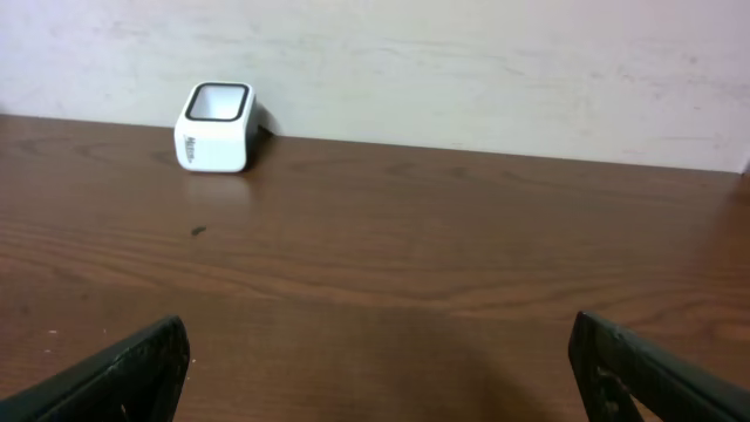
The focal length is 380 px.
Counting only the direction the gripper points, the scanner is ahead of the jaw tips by 39.4 cm.
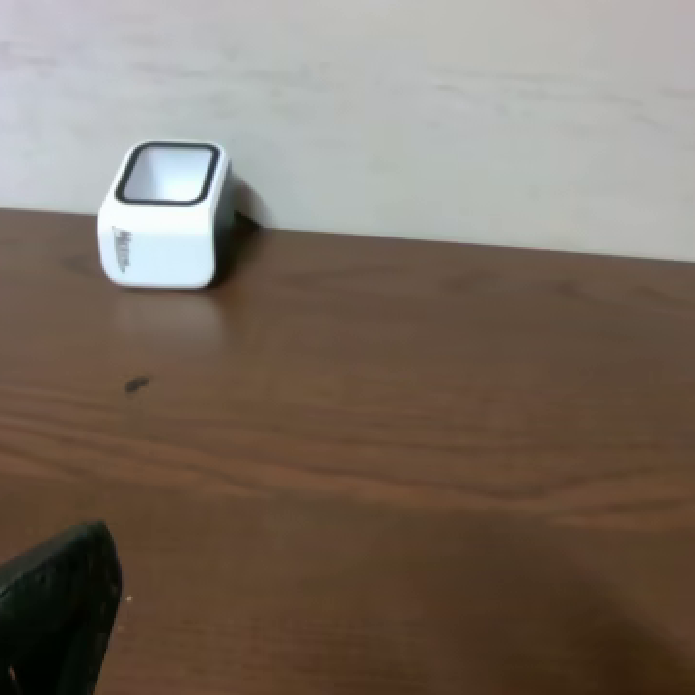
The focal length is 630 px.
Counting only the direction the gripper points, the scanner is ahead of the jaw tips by 39.4 cm.
